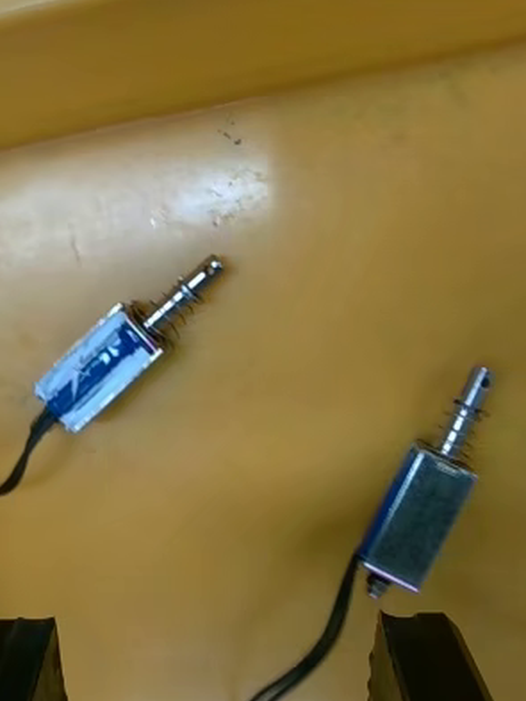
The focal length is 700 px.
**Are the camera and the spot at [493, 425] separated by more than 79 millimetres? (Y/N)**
Y

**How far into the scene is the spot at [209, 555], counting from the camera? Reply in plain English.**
Maybe 179 millimetres.

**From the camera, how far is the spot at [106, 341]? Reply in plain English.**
The depth is 161 millimetres.

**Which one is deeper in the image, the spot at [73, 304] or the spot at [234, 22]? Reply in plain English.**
The more distant is the spot at [73, 304].

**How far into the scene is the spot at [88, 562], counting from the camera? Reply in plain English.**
Around 183 millimetres.

